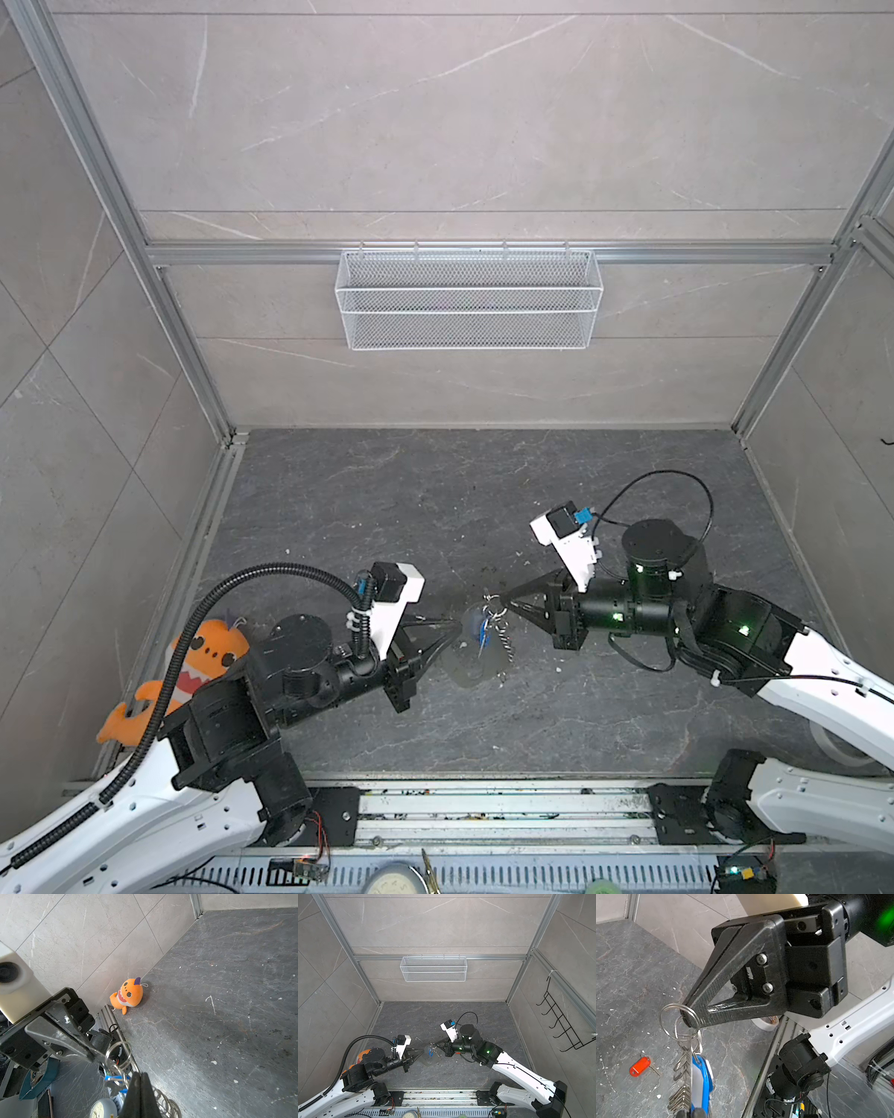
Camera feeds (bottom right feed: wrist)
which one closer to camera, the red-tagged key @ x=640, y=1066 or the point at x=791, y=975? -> the point at x=791, y=975
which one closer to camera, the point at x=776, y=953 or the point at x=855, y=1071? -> the point at x=776, y=953
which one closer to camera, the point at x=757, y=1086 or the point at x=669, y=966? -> the point at x=757, y=1086
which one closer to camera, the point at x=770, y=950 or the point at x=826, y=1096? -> the point at x=770, y=950
